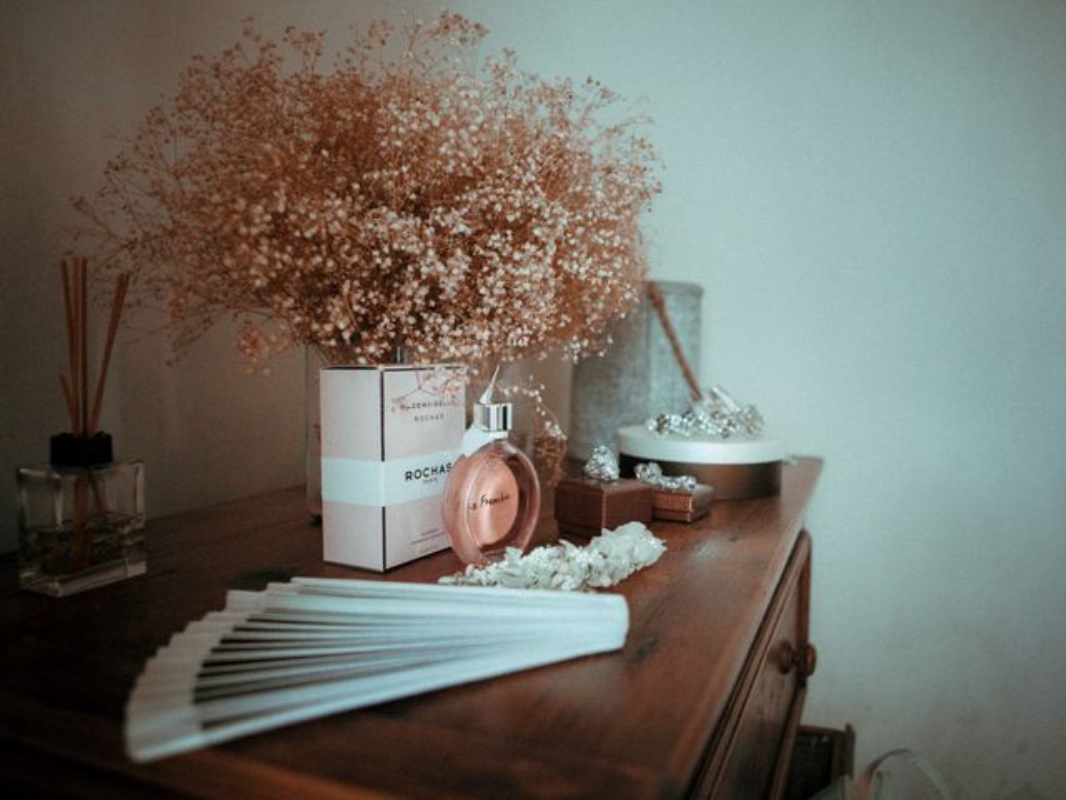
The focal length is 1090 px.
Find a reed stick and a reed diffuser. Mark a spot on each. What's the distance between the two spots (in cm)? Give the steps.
Reed stick: pixel (84, 345), depth ≈ 72.1 cm
Reed diffuser: pixel (80, 472), depth ≈ 69.2 cm
Offset across the image ≈ 8.3 cm
Depth offset = 72.1 - 69.2 = 2.9 cm
Total distance = sqrt(offset across the image^2 + depth offset^2) = sqrt(8.3^2 + 2.9^2) = 8.8 cm
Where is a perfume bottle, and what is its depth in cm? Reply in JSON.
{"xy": [490, 487], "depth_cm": 75.4}
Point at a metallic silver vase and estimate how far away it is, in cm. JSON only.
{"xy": [635, 370], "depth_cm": 114.1}
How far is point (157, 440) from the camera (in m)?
1.157
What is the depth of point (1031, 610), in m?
1.155
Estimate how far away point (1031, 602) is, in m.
1.155
